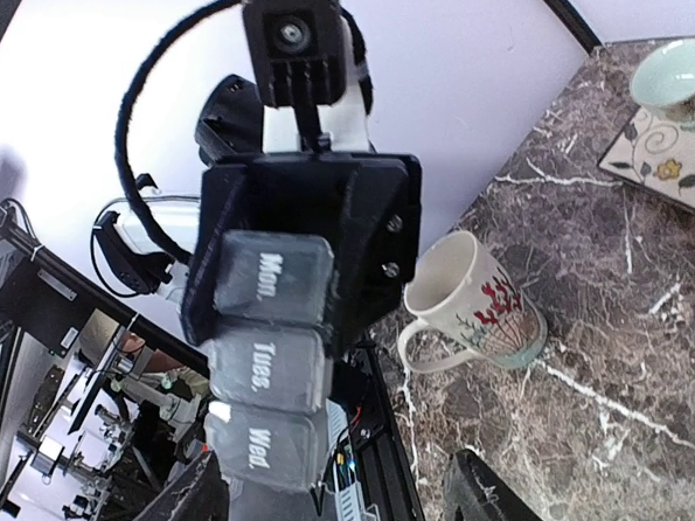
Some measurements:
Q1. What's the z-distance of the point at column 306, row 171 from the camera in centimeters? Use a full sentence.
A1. The estimated depth of the point at column 306, row 171 from the camera is 16.6 cm.

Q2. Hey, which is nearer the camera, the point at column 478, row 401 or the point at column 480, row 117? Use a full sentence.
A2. Weighing the point at column 478, row 401 against the point at column 480, row 117 for camera distance, the nearer is the point at column 478, row 401.

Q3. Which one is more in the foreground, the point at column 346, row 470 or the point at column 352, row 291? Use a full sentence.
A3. Out of the point at column 346, row 470 and the point at column 352, row 291, closest to the camera is the point at column 352, row 291.

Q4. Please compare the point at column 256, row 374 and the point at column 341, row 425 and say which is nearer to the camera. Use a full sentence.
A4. Between the point at column 256, row 374 and the point at column 341, row 425, the one closer to the camera is the point at column 256, row 374.

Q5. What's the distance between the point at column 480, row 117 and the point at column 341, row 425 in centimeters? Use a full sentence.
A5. The 3D distance between the point at column 480, row 117 and the point at column 341, row 425 comes to 58.0 cm.

